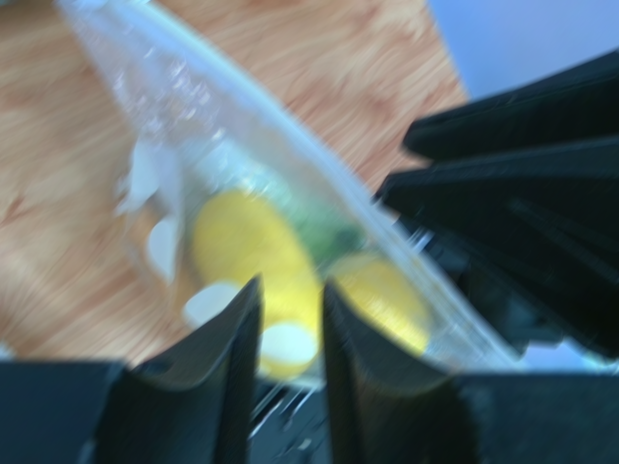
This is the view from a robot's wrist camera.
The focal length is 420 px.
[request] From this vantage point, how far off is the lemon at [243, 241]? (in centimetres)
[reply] 18.6 cm
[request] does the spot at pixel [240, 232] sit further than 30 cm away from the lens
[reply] No
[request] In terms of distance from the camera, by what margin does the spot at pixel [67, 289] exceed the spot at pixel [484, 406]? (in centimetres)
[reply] 24.2 cm
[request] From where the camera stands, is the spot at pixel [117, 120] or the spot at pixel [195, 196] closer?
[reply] The spot at pixel [195, 196]
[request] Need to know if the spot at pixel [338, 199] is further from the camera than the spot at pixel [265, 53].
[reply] No
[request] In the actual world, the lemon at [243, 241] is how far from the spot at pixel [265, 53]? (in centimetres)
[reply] 25.7 cm
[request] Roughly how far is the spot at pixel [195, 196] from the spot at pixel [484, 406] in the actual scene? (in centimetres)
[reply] 16.2 cm
